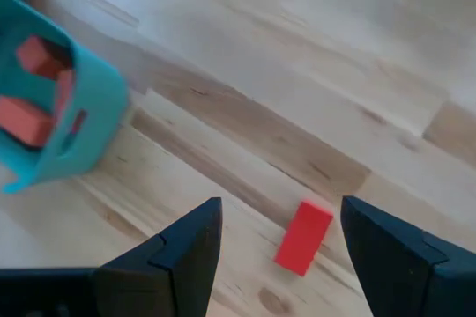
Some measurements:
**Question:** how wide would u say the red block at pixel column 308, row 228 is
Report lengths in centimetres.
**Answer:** Edge to edge, the red block at pixel column 308, row 228 spans 3 cm.

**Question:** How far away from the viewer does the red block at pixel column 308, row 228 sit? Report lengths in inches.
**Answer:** The z-distance from the camera to the red block at pixel column 308, row 228 is 10 in.

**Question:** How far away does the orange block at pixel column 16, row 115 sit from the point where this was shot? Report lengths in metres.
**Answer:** The orange block at pixel column 16, row 115 lies at roughly 0.29 m from the camera.

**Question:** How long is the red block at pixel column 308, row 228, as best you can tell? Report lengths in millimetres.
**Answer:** The longest visible dimension of the red block at pixel column 308, row 228 is 61 mm.

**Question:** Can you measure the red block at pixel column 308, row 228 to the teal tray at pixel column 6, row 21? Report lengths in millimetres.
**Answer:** The distance from the red block at pixel column 308, row 228 to the teal tray at pixel column 6, row 21 is 402 mm.

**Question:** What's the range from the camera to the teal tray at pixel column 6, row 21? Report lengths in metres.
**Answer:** Relative to the camera, the teal tray at pixel column 6, row 21 sits at a depth of 0.32 m.

